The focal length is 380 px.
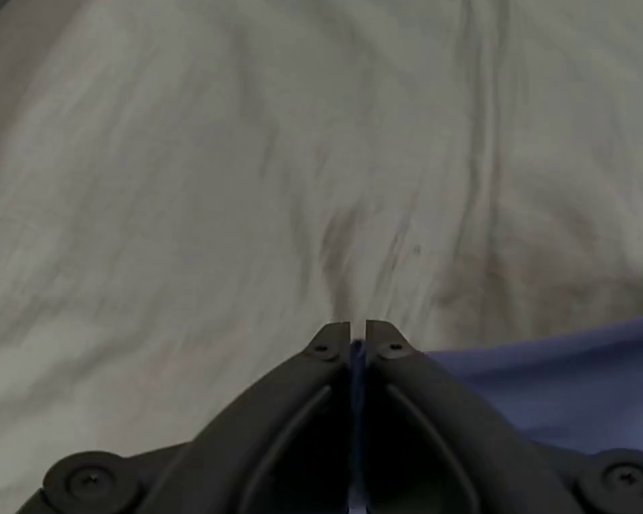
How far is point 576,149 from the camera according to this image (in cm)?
18.4

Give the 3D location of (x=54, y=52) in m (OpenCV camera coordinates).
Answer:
(-0.243, -0.163, 0.254)

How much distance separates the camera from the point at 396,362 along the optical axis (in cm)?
9.0

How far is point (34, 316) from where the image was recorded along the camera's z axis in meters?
0.19

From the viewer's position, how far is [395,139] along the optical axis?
0.644ft

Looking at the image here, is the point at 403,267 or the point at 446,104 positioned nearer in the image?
the point at 403,267

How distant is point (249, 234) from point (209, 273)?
2.8cm

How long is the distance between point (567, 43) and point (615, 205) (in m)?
0.13

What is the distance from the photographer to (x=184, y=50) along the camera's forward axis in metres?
0.23

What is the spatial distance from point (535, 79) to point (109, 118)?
11.14 inches

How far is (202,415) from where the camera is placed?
17.0 centimetres

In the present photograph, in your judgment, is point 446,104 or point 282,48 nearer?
point 446,104

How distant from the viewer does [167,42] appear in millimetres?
237

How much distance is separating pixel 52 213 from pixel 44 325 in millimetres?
70

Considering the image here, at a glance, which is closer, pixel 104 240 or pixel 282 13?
pixel 104 240

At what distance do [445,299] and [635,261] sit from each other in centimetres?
11.2

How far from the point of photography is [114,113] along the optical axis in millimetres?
223

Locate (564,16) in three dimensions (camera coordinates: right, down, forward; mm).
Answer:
(187, -176, 211)

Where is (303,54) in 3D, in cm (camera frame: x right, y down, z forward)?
(-1.3, -12.6, 21.8)

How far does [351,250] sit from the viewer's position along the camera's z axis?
0.602 feet

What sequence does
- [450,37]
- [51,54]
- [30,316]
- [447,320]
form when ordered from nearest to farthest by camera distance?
1. [447,320]
2. [30,316]
3. [450,37]
4. [51,54]

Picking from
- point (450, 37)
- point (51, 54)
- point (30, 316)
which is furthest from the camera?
point (51, 54)

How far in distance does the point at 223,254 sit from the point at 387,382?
12.4 cm
